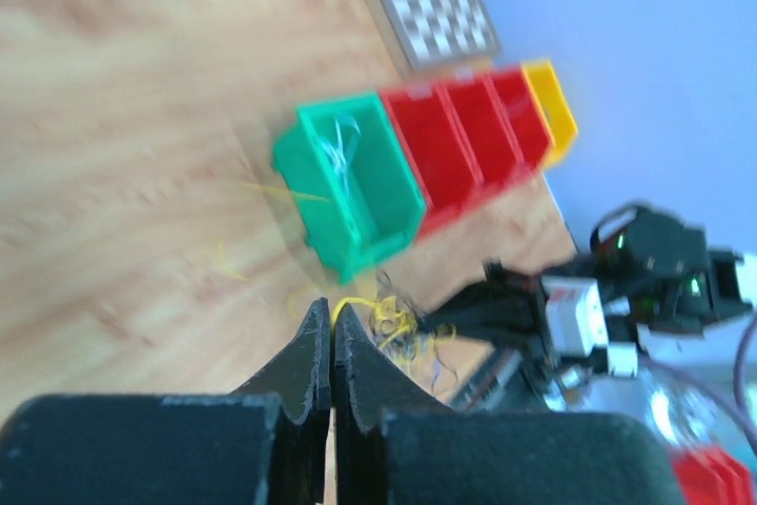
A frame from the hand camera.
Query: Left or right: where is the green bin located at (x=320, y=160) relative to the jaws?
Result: left
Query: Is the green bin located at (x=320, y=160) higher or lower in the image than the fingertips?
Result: The green bin located at (x=320, y=160) is higher in the image.
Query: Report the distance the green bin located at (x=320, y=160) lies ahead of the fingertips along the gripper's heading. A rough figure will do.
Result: About 27 centimeters along the axis.
